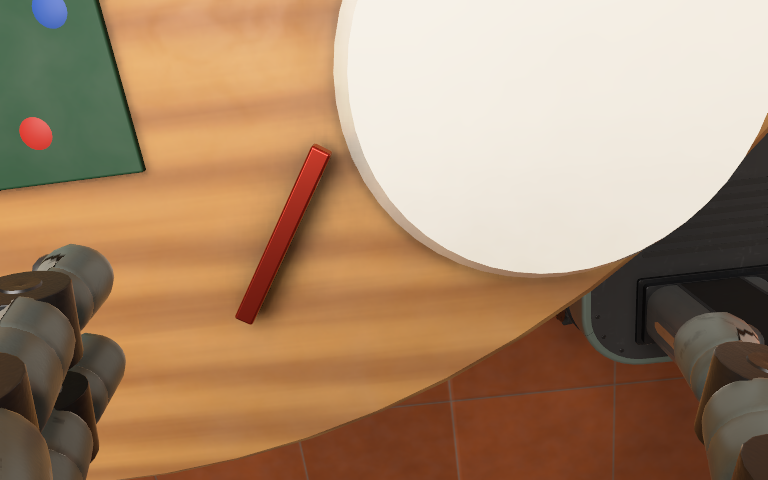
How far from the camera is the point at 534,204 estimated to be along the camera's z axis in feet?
1.149

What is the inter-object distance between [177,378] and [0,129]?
219mm

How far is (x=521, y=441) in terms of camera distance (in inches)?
53.16

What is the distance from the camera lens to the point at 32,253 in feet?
1.277

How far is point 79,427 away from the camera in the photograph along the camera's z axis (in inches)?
3.95

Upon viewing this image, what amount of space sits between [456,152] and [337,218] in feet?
0.321

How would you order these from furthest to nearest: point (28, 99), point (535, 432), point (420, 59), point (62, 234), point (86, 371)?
point (535, 432) > point (62, 234) > point (28, 99) > point (420, 59) > point (86, 371)

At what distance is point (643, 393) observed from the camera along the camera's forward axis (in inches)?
51.15

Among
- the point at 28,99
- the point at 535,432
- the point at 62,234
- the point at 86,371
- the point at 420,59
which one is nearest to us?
the point at 86,371

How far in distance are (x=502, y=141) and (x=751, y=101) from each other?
152 mm

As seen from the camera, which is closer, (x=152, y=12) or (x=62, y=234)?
(x=152, y=12)

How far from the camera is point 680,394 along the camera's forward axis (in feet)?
4.262

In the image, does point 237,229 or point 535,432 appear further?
point 535,432

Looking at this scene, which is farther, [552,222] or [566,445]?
[566,445]

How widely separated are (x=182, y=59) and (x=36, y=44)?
0.091 meters

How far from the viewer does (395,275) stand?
1.286ft

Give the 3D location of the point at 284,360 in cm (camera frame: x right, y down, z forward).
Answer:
(-7.9, 9.5, 41.7)

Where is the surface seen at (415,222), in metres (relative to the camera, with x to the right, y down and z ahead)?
(0.021, -0.012, 0.349)

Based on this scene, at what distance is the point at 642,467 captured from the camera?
1373 millimetres

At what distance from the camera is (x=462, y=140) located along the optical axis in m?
0.337

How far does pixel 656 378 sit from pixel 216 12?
4.317 feet

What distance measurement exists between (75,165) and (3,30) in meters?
0.091

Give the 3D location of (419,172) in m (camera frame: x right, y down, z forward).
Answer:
(0.023, -0.044, 0.342)
